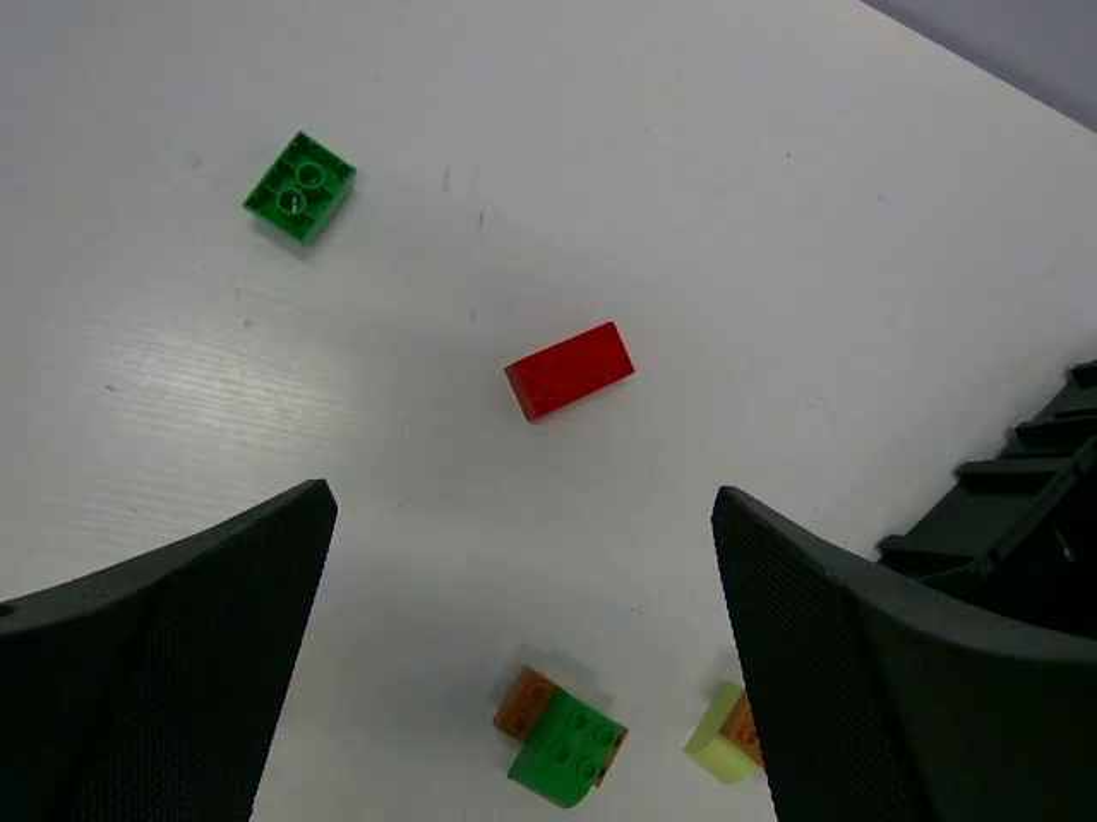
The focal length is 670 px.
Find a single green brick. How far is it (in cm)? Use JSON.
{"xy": [300, 187], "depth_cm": 31.6}
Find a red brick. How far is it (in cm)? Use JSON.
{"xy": [569, 370], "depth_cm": 35.5}
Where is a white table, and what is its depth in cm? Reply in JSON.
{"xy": [772, 223], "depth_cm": 43.8}
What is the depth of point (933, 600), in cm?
8.7
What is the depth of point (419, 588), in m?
0.34
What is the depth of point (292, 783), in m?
0.31
